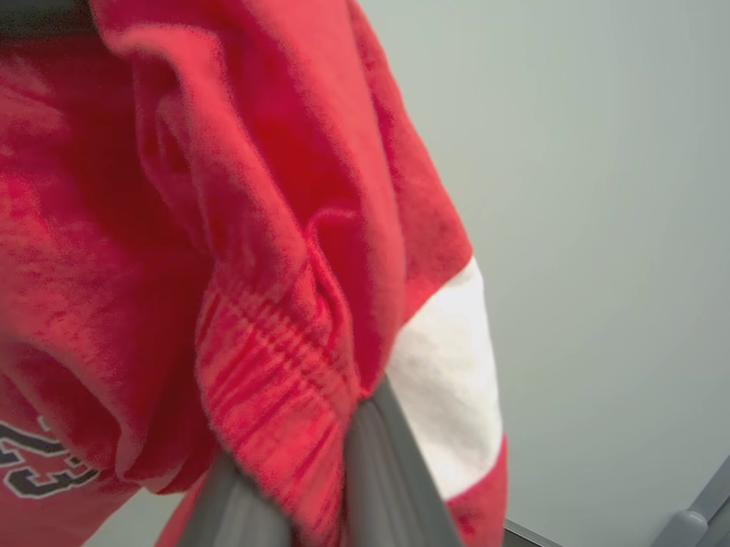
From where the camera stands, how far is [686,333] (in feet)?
1.92

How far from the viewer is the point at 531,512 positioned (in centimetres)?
71.6

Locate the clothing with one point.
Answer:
(271, 372)

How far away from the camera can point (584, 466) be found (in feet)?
2.19

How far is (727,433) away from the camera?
59.1 centimetres

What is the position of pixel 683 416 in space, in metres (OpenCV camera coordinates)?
(0.432, 0.195, 0.606)

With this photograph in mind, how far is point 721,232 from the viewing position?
546mm

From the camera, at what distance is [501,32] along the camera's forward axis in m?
0.56

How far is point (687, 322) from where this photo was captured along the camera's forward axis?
0.58m

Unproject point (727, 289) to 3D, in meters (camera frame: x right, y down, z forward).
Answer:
(0.442, 0.020, 0.559)

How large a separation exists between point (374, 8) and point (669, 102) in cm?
38.2

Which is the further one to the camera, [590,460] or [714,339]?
[590,460]

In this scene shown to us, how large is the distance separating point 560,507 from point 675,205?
0.49 meters

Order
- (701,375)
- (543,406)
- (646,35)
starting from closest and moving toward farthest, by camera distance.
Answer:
1. (646,35)
2. (701,375)
3. (543,406)

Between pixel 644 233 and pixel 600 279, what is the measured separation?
7.5 centimetres

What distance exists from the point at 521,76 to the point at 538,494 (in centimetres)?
63.3

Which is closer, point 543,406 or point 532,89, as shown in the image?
point 532,89

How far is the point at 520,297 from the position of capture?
64.9 centimetres
